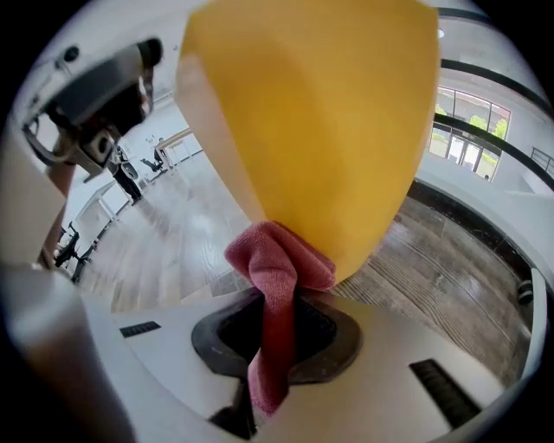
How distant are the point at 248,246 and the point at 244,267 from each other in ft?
0.064

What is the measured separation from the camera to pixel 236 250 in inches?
3.93

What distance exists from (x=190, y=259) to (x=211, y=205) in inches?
11.63

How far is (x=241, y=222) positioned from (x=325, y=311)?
388 mm

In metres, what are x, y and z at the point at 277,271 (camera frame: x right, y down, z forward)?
(-0.001, 0.035, 0.089)

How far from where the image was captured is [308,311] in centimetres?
7.1

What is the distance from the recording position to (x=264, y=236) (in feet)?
0.317

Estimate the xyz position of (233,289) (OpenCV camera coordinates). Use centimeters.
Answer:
(-9.9, 14.5, 25.6)

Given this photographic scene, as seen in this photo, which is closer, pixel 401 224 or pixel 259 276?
pixel 259 276

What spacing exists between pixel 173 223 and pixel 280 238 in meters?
0.718

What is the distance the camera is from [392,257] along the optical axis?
210 millimetres

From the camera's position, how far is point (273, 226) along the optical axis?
9.8 cm

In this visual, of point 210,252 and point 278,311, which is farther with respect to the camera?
point 210,252

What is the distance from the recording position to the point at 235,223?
419 millimetres

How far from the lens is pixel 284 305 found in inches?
3.01

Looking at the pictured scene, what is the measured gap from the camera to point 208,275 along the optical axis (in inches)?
11.62

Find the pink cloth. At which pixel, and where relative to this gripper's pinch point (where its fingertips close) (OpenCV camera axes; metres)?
(278,259), offset (0.006, -0.027, -0.014)

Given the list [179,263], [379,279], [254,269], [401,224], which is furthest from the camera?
[179,263]
